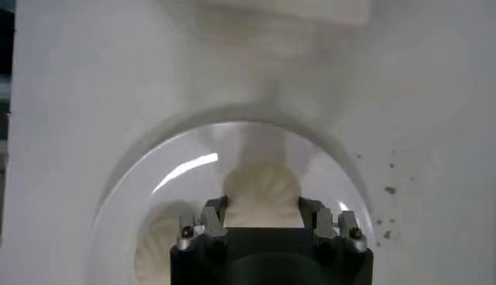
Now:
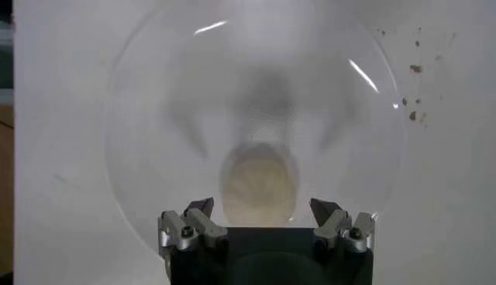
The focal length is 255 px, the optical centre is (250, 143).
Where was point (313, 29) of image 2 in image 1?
[293, 162]
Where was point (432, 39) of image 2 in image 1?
[405, 164]
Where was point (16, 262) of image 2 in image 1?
out of view
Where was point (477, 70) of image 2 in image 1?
[448, 191]
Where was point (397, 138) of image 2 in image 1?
hidden
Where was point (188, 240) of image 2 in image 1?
on the gripper
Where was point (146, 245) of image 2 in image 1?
out of view
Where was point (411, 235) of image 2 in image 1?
out of view
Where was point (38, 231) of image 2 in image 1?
out of view
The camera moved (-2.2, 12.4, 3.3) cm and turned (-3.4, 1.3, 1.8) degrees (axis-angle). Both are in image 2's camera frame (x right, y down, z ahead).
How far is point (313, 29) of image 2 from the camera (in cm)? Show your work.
Match in image 1: (293, 162)
Lens distortion: small
With the camera's turn undone = (293, 162) rotated by (3.4, -1.3, -1.8) degrees = (287, 146)
Parallax in y = 146 - 29 = 117 px
Pixels from centre = 146 - 143 = 3 px
Depth = (focal length * move down - pixels from centre * move ahead) / parallax = (255 * 12.4 - 3 * 3.3) / 117 = (3162 - 9.9) / 117 = 3152.1 / 117 = 26.9 cm
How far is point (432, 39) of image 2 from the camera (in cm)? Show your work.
Match in image 1: (405, 164)
Lens distortion: small
With the camera's turn undone = (405, 164) rotated by (3.4, -1.3, -1.8) degrees = (397, 144)
Parallax in y = 144 - 39 = 105 px
Pixels from centre = 144 - 143 = 1 px
Depth = (focal length * move down - pixels from centre * move ahead) / parallax = (255 * 12.4 - 1 * 3.3) / 105 = (3162 - 3.3) / 105 = 3158.7 / 105 = 30.1 cm
